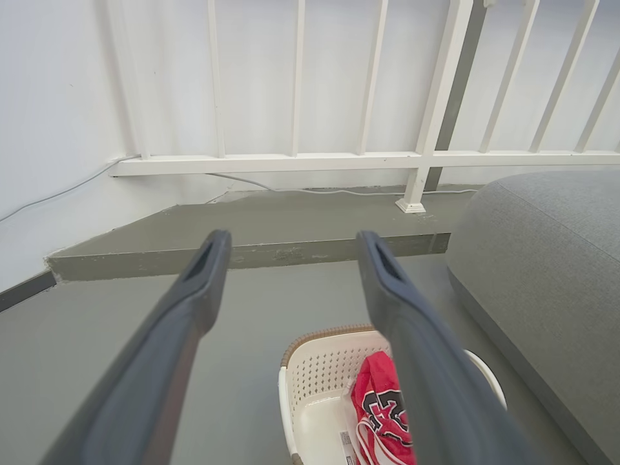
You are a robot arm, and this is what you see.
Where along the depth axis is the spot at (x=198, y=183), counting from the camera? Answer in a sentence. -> The camera is 99.8 centimeters from the spot at (x=198, y=183).
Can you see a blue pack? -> no
